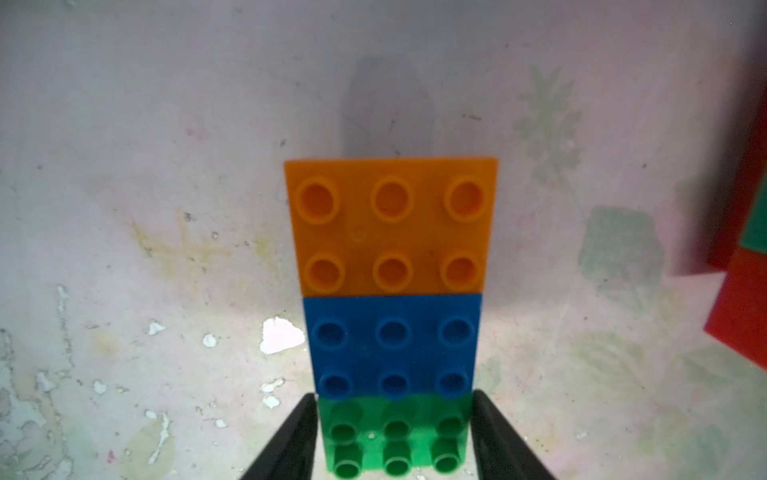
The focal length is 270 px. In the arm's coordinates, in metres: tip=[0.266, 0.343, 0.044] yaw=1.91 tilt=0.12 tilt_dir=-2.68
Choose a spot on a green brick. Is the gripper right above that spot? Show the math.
Green brick: at (396, 437)
Going straight down, the gripper lands at: (388, 402)
Error right in the image ≈ 0.002 m
Error up in the image ≈ -0.005 m
Image right, in the arm's axes = (cos(yaw), sin(yaw)) = (cos(1.91), sin(1.91)) = (-0.333, 0.943)
Image up, in the arm's axes = (-sin(yaw), cos(yaw)) = (-0.943, -0.333)
Move = error right * image right + error up * image up = 0.002 * (-0.333, 0.943) + (-0.005) * (-0.943, -0.333) = (0.004, 0.004) m
New position = tip + move = (0.266, 0.343) + (0.004, 0.004) = (0.270, 0.347) m
Distance to move = sqrt(0.004^2 + 0.004^2) = 0.006 m
Lined up (within 0.02 m)? 0.006 < 0.02, so yes
